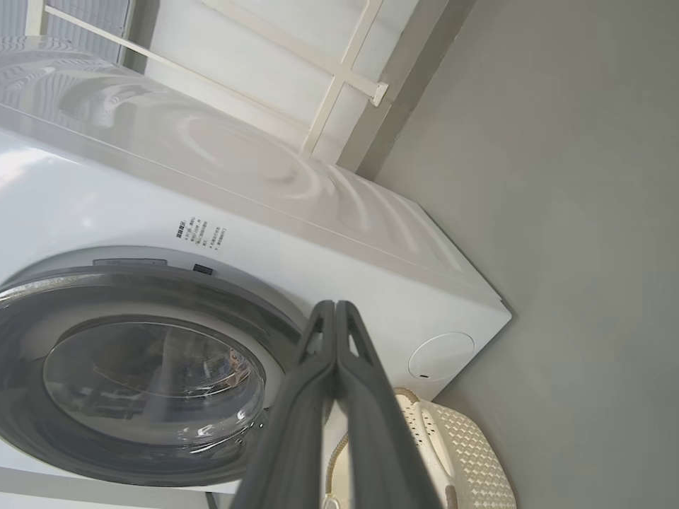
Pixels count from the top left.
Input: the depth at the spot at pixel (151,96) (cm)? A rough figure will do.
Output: 49
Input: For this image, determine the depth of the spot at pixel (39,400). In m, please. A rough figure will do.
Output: 0.41
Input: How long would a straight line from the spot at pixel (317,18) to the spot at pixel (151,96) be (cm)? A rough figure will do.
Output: 63
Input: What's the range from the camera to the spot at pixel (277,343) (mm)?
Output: 380
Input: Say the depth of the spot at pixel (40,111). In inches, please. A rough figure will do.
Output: 12
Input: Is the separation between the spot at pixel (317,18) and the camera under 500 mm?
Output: no
